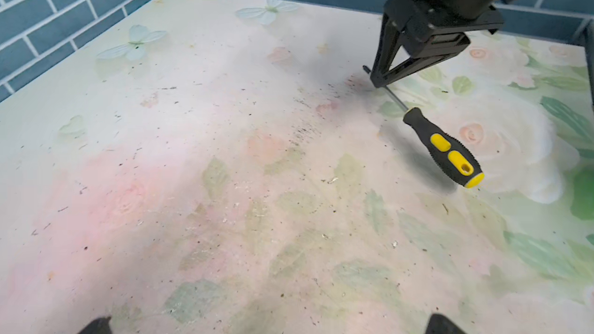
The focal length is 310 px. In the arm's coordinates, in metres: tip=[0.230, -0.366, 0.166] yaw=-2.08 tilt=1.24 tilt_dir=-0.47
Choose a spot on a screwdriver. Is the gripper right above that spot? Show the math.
Screwdriver: pixel (451, 155)
Going straight down, the gripper lands: below the image
Gap right in the image ~ 0.157 m
Gap up in the image ~ 0.156 m
Image right, in the arm's axes = (cos(yaw), sin(yaw)) = (cos(-2.08), sin(-2.08)) = (-0.487, -0.873)
Image up, in the arm's axes = (-sin(yaw), cos(yaw)) = (0.873, -0.487)
Move = gap right * image right + gap up * image up = 0.157 * (-0.487, -0.873) + 0.156 * (0.873, -0.487) = (0.060, -0.213) m
Target = tip + move = (0.230, -0.366) + (0.060, -0.213) = (0.290, -0.579) m
Distance to move = sqrt(0.060**2 + (-0.213)**2) = 0.221 m
Lined up (within 0.02 m)? 0.221 >= 0.02, so no
